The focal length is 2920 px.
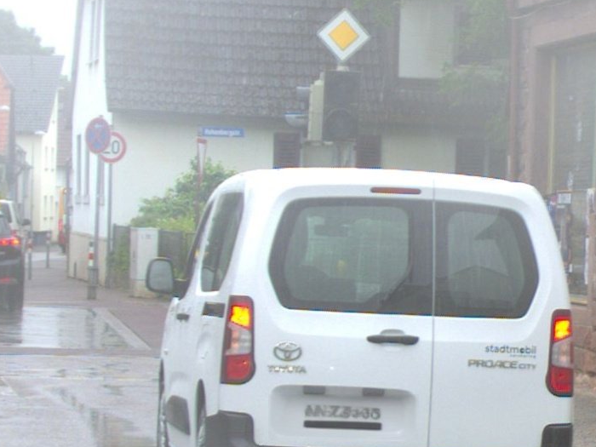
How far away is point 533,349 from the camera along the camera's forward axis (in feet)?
44.6

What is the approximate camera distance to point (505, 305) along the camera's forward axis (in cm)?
1367

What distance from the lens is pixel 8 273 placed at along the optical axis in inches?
1621

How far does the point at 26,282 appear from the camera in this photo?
4100 centimetres

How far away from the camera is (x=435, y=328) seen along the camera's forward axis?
533 inches

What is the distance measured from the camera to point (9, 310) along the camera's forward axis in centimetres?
4108

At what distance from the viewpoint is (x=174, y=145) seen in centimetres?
5486

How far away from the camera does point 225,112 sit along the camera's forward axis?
5454cm

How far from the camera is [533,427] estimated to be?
535 inches
